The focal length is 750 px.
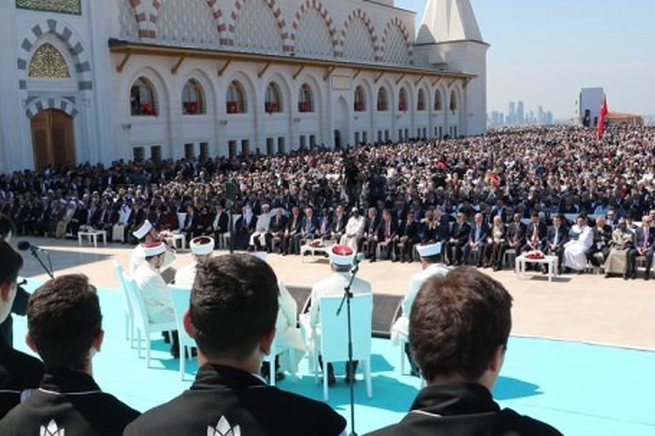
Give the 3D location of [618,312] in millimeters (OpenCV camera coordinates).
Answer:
(3593, 1188, 9583)

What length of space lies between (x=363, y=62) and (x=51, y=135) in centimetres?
2454

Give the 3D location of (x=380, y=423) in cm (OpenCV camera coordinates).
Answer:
(42, 164, 594)

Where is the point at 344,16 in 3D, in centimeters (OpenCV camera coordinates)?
(103, -1278, 4864)

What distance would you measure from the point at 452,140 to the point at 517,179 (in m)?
27.2

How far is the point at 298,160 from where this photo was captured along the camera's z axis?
3101cm

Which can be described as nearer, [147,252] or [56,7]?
[147,252]

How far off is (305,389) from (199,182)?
58.1 feet

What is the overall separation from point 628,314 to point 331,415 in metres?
8.48

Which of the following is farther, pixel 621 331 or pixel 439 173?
pixel 439 173

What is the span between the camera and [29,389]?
2284 millimetres

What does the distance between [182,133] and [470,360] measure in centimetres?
3298

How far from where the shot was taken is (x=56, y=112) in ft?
91.6

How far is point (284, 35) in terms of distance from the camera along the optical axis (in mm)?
42230

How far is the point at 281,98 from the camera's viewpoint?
41125mm

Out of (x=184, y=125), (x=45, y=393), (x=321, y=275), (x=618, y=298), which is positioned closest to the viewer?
(x=45, y=393)

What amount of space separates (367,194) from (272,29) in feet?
78.1

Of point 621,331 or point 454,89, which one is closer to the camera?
point 621,331

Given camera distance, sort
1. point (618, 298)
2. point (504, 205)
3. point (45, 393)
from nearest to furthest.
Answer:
point (45, 393) → point (618, 298) → point (504, 205)

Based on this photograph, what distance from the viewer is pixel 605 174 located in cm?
2226

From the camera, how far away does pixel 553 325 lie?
9.01m

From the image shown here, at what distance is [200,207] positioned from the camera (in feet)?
53.9

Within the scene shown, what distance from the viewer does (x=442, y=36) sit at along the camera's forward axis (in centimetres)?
5837
